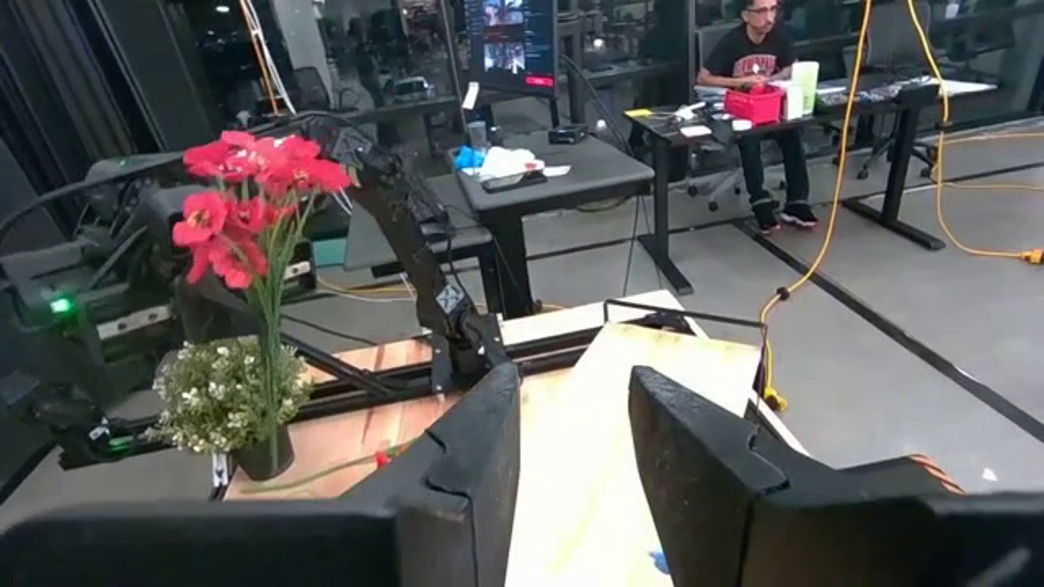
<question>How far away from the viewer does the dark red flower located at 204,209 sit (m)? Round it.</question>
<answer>0.41 m.</answer>
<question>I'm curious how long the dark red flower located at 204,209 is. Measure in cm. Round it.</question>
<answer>5 cm.</answer>
